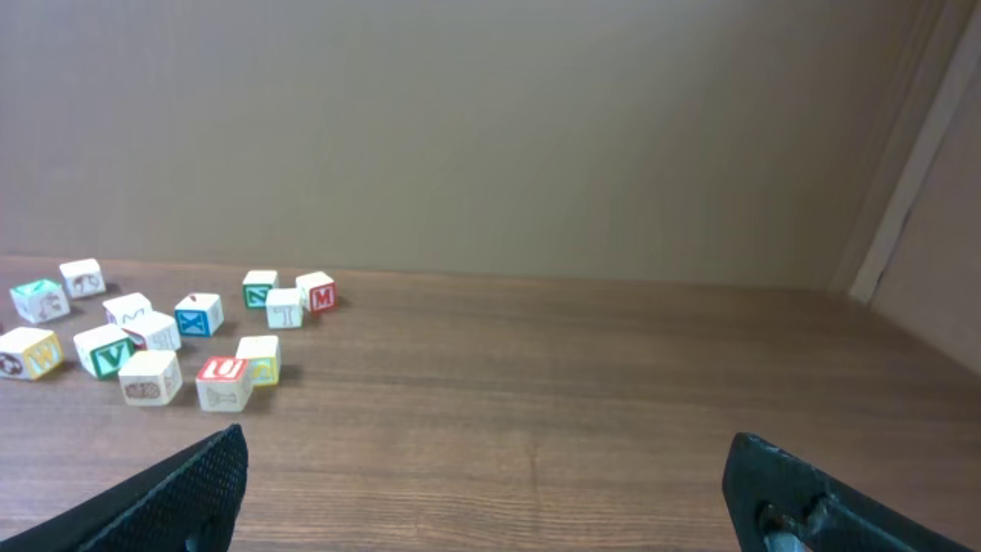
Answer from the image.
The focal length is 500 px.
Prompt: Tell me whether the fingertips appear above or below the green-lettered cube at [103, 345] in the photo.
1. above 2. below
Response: 2

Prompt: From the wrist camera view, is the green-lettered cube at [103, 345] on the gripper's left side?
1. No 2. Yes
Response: 2

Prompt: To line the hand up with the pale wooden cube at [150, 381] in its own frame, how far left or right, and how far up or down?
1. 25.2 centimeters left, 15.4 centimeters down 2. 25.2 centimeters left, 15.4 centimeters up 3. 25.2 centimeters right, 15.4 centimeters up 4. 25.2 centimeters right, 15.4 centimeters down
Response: 1

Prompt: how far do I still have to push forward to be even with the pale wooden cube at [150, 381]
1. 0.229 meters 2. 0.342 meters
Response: 1

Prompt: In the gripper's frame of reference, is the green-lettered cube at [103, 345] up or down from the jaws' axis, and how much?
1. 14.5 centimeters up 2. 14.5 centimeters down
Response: 2

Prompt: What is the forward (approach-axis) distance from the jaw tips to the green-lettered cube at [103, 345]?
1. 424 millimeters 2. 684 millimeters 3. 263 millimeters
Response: 3

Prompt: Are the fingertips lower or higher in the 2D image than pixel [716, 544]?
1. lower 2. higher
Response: 2

